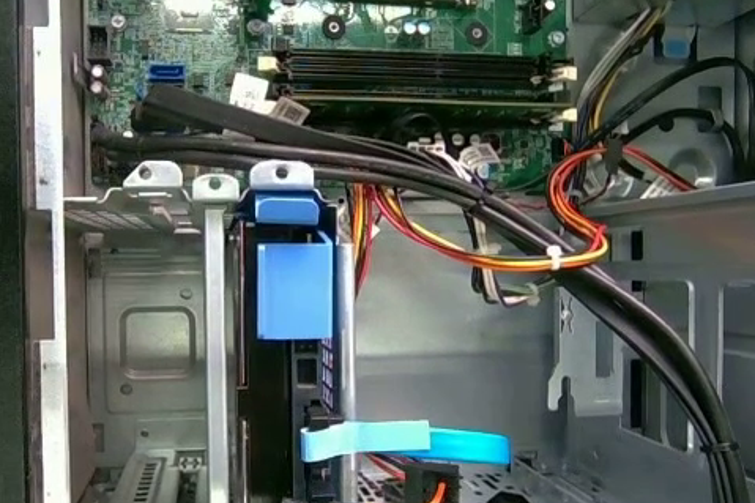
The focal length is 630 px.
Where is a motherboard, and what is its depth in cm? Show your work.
Position in the image: (379, 10)
Endpoints: (85, 40), (566, 40)
Span in the image = 566 − 85 = 481 px
Physical span ≈ 24.5 cm
Distance from the camera = focal length × physical span / span in the image = 630 × 24.5 / 481 = 32.1 cm
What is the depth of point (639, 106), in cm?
31.5
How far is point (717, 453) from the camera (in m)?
0.21
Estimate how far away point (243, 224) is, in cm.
17.3
